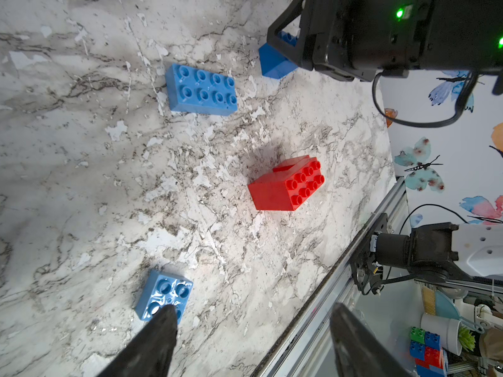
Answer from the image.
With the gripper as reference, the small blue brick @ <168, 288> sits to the left.
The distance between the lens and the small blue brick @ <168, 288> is 7 inches.
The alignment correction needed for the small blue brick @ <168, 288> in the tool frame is 3 inches left and 2 inches down.
